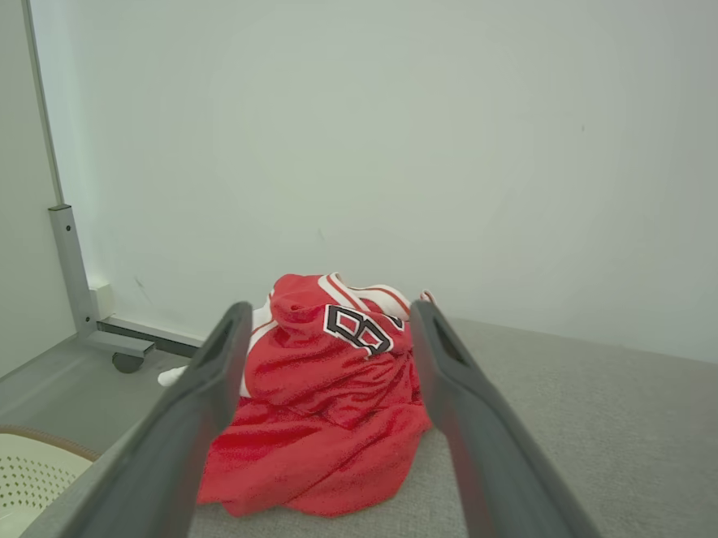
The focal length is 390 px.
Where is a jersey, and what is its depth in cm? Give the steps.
Location: (327, 415)
Opposite edges: (297, 510), (368, 287)
Size in the image = sqrt((368 - 297)^2 + (510 - 287)^2) = 234 px
Real size: about 16.5 cm
Distance = focal length * real size / size in the image = 390 * 16.5 / 234 = 27.5 cm
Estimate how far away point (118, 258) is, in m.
0.92
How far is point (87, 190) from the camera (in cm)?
88.5
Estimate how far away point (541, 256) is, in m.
0.63
